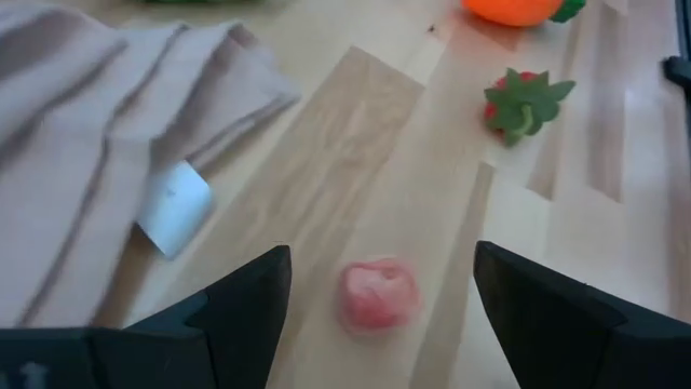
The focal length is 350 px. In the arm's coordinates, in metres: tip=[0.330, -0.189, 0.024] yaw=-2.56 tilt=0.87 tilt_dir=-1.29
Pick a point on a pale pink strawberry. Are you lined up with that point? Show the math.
Pale pink strawberry: pixel (378, 294)
Where the gripper would land if lowered straight down: (367, 268)
Offset right in the image ≈ 0.003 m
Offset up in the image ≈ -0.009 m
Image right, in the arm's axes = (cos(yaw), sin(yaw)) = (cos(-2.56), sin(-2.56)) = (-0.836, -0.549)
Image up, in the arm's axes = (-sin(yaw), cos(yaw)) = (0.549, -0.836)
Move = offset right · image right + offset up · image up = 0.003 · (-0.836, -0.549) + (-0.009) · (0.549, -0.836) = (-0.007, 0.006) m
New position = tip + move = (0.330, -0.189) + (-0.007, 0.006) = (0.323, -0.183) m
Length of the move = √((-0.007)² + 0.006²) = 0.009 m
Lined up (within 0.02 m)? 0.009 < 0.02, so yes
